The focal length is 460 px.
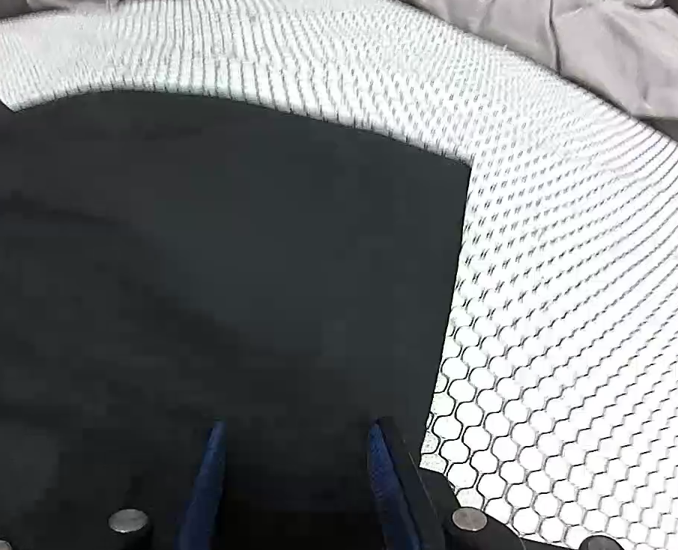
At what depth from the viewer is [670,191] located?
1.001 feet

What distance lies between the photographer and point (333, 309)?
0.16m

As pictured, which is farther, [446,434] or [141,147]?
[141,147]

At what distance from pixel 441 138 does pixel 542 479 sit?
206 mm

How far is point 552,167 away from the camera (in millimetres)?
280

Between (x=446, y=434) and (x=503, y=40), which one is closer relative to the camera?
(x=446, y=434)

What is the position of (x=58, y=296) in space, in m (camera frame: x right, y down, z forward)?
(-0.100, 0.006, 0.141)

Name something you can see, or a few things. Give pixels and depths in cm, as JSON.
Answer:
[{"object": "pants", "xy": [162, 270], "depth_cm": 15.4}]

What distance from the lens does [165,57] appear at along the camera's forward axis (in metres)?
0.31

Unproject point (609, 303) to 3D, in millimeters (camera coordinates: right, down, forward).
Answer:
(143, 12, 210)

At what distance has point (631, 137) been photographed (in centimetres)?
35.0

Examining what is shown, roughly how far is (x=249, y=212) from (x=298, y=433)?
0.09 m

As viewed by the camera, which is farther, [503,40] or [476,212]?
[503,40]

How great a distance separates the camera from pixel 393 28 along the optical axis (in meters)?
0.40

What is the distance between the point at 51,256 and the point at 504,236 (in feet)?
0.69

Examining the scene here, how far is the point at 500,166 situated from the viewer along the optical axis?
0.876ft

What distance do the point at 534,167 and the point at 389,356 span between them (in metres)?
0.19

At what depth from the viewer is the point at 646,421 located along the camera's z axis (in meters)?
0.17
